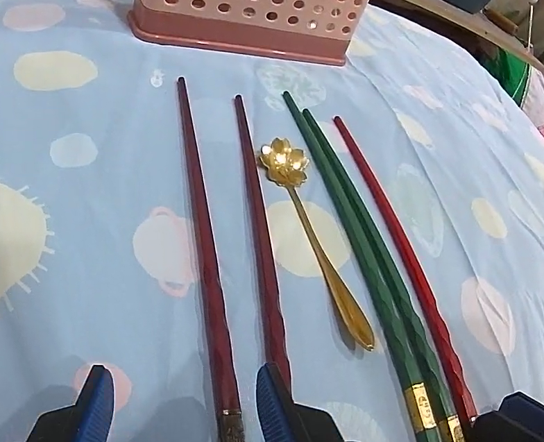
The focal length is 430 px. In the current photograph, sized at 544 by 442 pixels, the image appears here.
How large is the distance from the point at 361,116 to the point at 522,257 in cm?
15.1

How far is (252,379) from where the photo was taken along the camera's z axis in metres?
0.145

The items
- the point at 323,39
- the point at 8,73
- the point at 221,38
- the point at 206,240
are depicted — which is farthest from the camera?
the point at 323,39

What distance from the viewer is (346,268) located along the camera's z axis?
196mm

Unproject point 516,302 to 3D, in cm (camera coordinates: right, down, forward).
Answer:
(15.4, 4.5, 22.9)

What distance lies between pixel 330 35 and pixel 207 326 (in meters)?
0.273

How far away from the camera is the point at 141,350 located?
137 mm

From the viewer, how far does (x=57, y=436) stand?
7.4cm

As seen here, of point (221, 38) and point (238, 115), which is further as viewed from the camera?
point (221, 38)

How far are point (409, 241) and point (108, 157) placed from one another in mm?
160

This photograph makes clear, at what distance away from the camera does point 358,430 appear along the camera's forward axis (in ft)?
0.477

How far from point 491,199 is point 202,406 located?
0.262 metres

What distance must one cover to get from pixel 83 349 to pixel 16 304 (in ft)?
0.100

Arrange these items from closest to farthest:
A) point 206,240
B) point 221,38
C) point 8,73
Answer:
point 206,240 < point 8,73 < point 221,38

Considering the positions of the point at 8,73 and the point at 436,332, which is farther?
the point at 8,73

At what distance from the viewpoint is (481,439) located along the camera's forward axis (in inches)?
5.77

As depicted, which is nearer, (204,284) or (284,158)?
(204,284)

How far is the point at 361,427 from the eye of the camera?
0.481 ft

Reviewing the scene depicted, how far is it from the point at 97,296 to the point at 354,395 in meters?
0.105

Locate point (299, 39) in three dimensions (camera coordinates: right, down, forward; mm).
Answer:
(27, -144, 321)

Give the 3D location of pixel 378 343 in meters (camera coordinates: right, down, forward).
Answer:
(0.047, 0.051, 0.175)

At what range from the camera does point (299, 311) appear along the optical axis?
0.171 m

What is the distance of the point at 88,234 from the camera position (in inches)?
6.28
